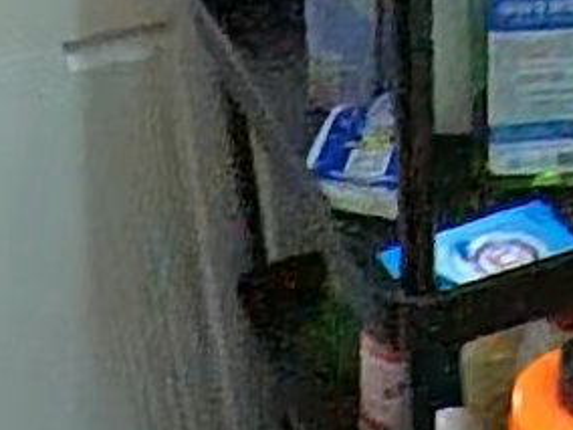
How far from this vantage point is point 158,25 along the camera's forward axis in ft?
2.620

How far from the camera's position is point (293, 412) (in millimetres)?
981

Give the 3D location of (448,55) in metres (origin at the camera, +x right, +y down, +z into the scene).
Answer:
(0.080, -0.078, 0.599)

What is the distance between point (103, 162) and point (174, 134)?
3.17 inches

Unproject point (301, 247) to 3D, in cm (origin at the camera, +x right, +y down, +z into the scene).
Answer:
(1.1, 2.3, 88.2)

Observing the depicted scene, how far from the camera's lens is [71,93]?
892mm

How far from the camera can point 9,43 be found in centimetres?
82.9

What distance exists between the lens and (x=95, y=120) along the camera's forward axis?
2.993 ft

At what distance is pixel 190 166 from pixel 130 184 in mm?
64

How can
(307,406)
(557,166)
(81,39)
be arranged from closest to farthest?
(557,166) < (81,39) < (307,406)

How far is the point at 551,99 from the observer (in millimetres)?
575

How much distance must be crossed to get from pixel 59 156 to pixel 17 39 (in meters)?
0.145

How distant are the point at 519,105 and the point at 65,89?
40.9 centimetres

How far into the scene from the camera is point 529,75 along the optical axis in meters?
0.571

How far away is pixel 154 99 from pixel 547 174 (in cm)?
35.2

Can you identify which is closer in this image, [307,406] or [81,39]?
[81,39]

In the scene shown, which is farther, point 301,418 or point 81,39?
point 301,418

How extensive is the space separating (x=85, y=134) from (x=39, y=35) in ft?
0.393

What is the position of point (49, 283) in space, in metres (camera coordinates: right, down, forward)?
(-0.210, 0.061, 1.066)

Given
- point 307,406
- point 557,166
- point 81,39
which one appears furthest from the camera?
point 307,406

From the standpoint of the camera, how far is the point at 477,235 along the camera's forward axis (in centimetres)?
58.6

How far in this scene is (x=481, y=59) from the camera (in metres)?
0.586
